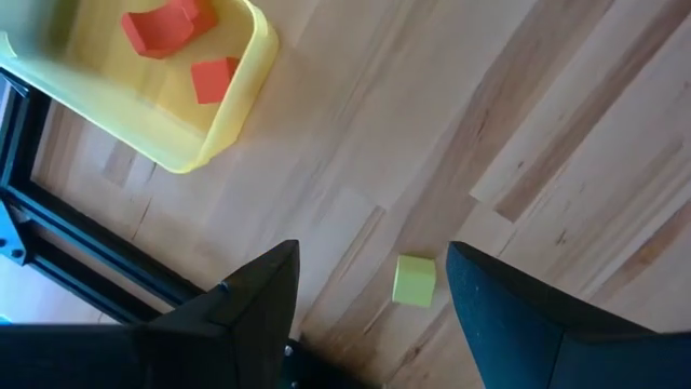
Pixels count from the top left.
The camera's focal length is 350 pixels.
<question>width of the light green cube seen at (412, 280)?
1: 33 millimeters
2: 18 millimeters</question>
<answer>1: 33 millimeters</answer>
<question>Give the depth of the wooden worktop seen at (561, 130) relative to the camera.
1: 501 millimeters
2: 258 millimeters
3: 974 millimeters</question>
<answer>2: 258 millimeters</answer>
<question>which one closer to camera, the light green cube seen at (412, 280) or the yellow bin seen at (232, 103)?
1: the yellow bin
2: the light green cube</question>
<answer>1: the yellow bin</answer>
